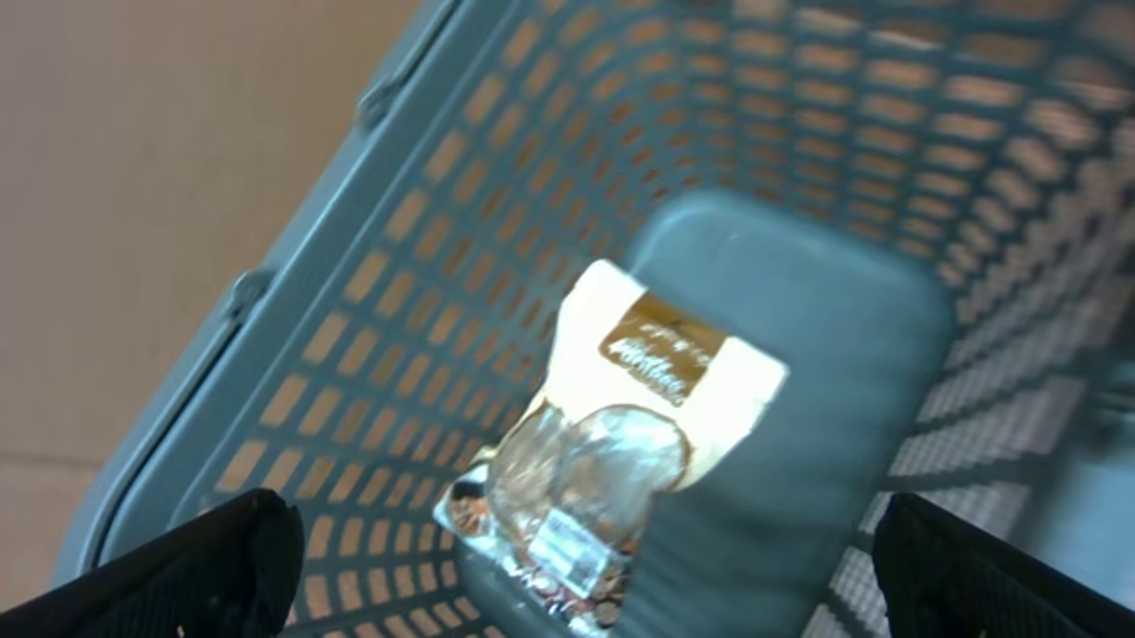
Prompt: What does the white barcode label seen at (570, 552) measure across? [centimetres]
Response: Best guess: 4.9 cm.

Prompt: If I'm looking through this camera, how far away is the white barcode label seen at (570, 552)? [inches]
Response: Maybe 15.1 in.

